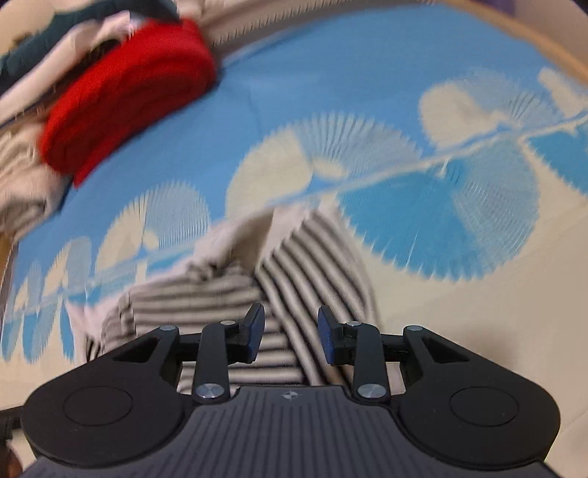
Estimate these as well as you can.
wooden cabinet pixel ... Not in frame
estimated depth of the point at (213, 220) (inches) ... 15
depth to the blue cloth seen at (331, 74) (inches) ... 18
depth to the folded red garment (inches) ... 21
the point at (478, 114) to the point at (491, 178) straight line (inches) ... 5
